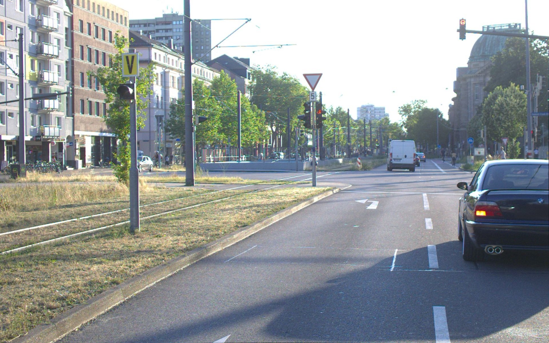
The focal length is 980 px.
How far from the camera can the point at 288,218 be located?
20624 mm

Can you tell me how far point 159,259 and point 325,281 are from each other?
2504 millimetres

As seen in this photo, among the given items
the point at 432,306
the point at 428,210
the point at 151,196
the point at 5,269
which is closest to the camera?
the point at 432,306

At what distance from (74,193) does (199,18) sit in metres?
11.7

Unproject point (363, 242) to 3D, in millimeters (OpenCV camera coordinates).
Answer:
(1503, 1222, 16214)

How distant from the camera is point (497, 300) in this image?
10090mm

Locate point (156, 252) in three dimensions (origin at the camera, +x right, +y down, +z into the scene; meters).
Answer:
(-1.60, 1.16, 13.51)

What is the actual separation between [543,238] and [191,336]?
5.61 metres

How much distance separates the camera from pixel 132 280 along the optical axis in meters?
10.6

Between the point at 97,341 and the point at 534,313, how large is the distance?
4229mm

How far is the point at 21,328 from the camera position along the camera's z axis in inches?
276

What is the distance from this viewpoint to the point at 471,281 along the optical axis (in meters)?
11.5

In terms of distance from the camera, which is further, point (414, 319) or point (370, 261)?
point (370, 261)

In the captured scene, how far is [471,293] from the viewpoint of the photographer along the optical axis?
10.6m

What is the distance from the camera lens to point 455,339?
26.3ft

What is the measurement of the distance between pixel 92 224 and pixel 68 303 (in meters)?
11.3

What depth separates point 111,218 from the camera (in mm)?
22058

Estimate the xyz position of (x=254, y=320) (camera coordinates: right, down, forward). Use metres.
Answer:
(-0.16, 1.35, 8.75)

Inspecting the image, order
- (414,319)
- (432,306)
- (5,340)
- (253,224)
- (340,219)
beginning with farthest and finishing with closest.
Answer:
(340,219), (253,224), (432,306), (414,319), (5,340)

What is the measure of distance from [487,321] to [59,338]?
3.83 meters

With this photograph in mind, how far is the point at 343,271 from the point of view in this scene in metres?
12.3

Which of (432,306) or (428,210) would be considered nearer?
(432,306)

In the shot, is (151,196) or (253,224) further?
(151,196)
